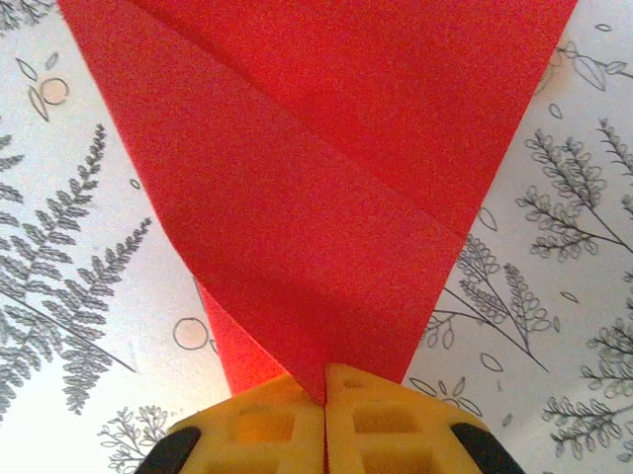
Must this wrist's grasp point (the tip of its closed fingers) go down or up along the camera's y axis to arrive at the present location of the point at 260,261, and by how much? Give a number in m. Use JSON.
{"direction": "up", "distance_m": 0.029}

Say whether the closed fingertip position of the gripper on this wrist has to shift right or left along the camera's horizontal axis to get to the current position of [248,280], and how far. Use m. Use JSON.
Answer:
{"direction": "left", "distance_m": 0.019}

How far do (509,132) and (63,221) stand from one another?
120 mm

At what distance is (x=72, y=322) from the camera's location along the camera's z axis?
0.310 feet

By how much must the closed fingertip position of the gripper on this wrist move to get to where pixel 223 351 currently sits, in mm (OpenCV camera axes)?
(-25, -7, 1)

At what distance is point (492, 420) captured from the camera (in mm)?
96

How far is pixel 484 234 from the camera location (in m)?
0.10

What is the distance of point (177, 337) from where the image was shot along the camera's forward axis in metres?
0.10

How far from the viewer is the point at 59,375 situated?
0.09 metres

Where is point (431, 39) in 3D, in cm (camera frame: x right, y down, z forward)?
(3.1, -5.5, 10.6)

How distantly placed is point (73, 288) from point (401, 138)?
92mm

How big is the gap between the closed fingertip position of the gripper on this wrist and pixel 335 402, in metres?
0.02

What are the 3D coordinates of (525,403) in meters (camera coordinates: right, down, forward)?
(0.052, 0.042, 0.097)

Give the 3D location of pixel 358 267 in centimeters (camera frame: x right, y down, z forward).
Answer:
(1.0, 0.8, 9.8)

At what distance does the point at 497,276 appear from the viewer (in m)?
0.10

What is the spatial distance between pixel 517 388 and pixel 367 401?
49mm

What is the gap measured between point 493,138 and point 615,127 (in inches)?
1.40

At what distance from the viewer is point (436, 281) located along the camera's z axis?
0.325 feet

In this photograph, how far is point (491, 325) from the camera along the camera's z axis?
99 mm

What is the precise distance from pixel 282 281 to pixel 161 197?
0.121 ft

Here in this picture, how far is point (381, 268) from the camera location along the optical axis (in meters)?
0.10

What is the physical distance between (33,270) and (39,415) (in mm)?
35
